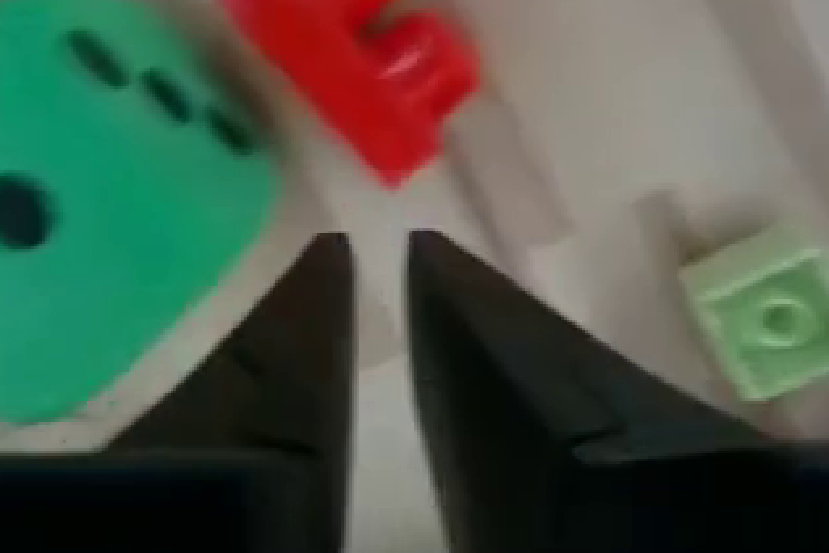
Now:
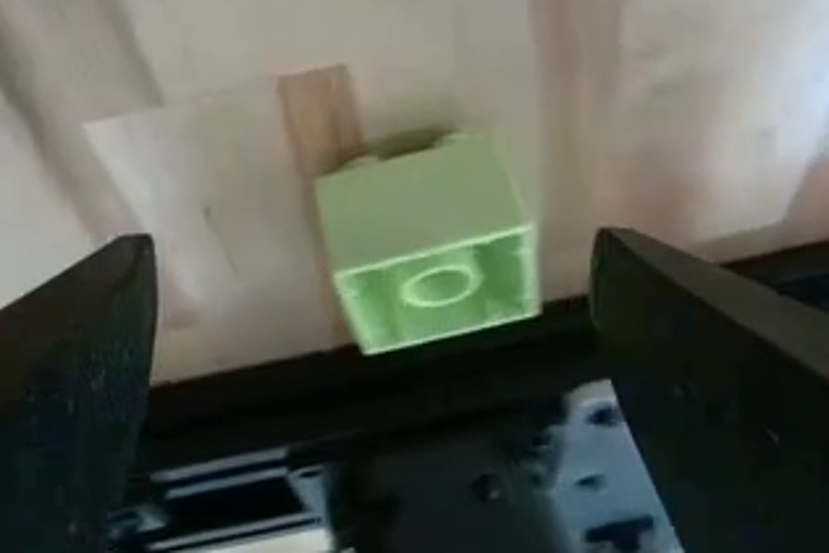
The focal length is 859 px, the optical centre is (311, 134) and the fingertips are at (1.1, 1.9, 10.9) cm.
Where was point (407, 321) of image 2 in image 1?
[772, 361]
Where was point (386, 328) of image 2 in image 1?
[757, 370]
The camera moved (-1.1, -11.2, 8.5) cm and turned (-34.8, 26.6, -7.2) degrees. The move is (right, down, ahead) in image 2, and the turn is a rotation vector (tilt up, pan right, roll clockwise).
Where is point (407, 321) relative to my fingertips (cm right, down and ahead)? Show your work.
Same point in image 1: (772, 361)
Lens distortion: small
With the camera's turn undone = (772, 361) rotated by (34.8, -26.6, 7.2) degrees = (334, -155)
Shift in y = -155 - 321 = -476 px
Pixels from centre = -155 - 134 = -289 px
Depth = (focal length × move down - pixels from centre × move ahead) / shift = (859 × (-11.2) - (-289) × 8.5) / (-476) = (-9620.8 - (-2456.5)) / (-476) = -7164.3 / (-476) = 15.1 cm
Right of the camera = (x - centre x) × depth / focal length = (407 - 311) × 15.1 / 859 = 1.7 cm
Down from the camera = (y - centre y) × depth / focal length = (321 - 134) × 15.1 / 859 = 3.3 cm
Offset = (right, down, depth) - fingertips = (1.7, 3.3, 15.1) - (1.1, 1.9, 10.9) = (0.6, 1.4, 4.2) cm
Would the fingertips close on that exact spot? no
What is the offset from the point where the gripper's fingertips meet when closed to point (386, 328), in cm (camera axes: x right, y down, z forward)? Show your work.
Same point in image 1: (757, 370)
Lens distortion: small
With the camera's turn undone = (757, 370) rotated by (34.8, -26.6, 7.2) degrees = (320, -149)
Shift in y = -149 - 328 = -477 px
Pixels from centre = -149 - 134 = -283 px
Depth = (focal length × move down - pixels from centre × move ahead) / shift = (859 × (-11.2) - (-283) × 8.5) / (-477) = (-9620.8 - (-2405.5)) / (-477) = -7215.3 / (-477) = 15.1 cm
Right of the camera = (x - centre x) × depth / focal length = (386 - 311) × 15.1 / 859 = 1.3 cm
Down from the camera = (y - centre y) × depth / focal length = (328 - 134) × 15.1 / 859 = 3.4 cm
Offset = (right, down, depth) - fingertips = (1.3, 3.4, 15.1) - (1.1, 1.9, 10.9) = (0.2, 1.5, 4.2) cm
Would the fingertips close on that exact spot? no
